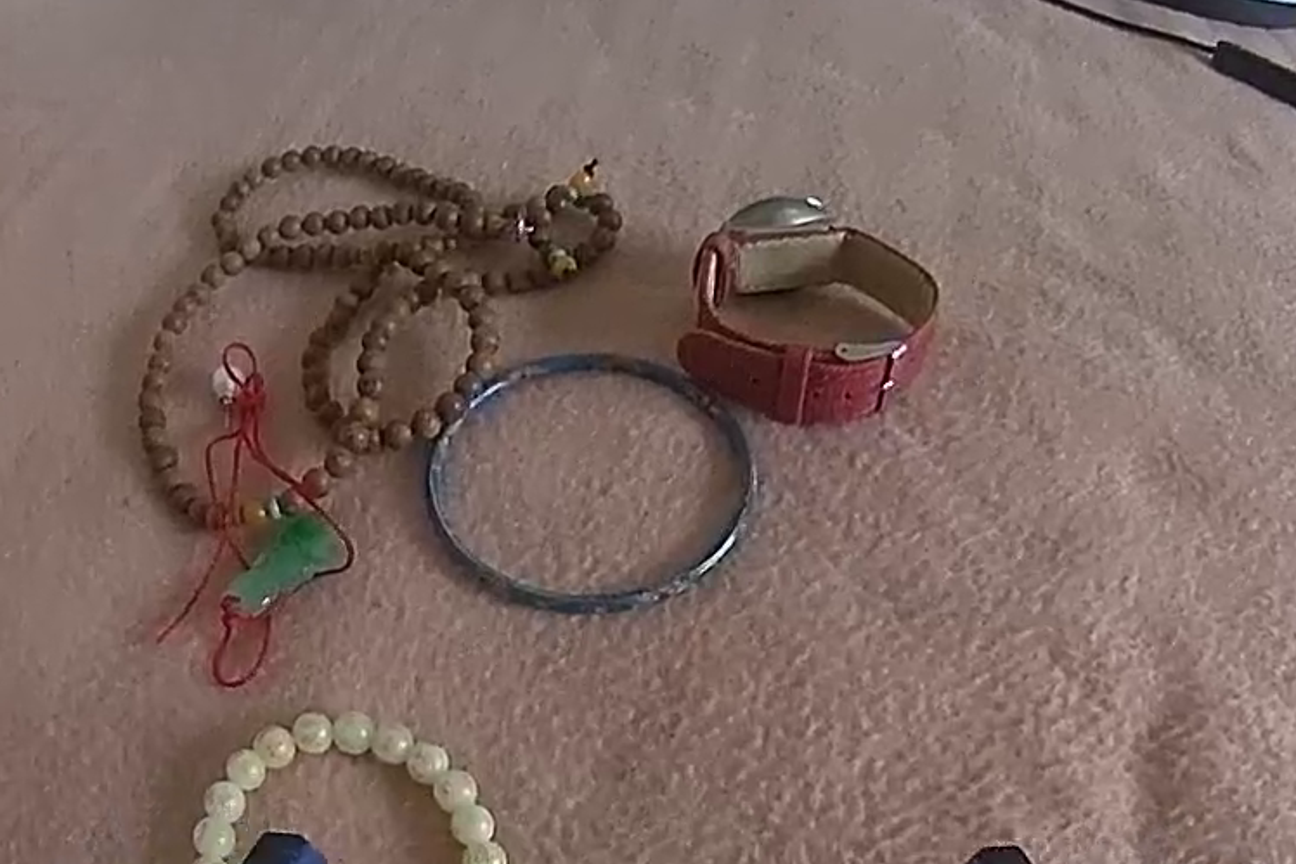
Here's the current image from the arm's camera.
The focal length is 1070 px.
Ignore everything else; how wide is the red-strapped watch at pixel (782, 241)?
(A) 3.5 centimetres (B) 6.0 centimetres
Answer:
(B) 6.0 centimetres
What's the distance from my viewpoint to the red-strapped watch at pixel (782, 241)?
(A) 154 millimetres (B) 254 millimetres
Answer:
(B) 254 millimetres
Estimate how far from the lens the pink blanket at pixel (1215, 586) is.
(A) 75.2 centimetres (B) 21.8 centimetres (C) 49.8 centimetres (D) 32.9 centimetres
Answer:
(B) 21.8 centimetres
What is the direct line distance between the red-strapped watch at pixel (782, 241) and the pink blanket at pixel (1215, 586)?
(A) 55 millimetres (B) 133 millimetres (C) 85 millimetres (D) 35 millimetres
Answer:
(B) 133 millimetres
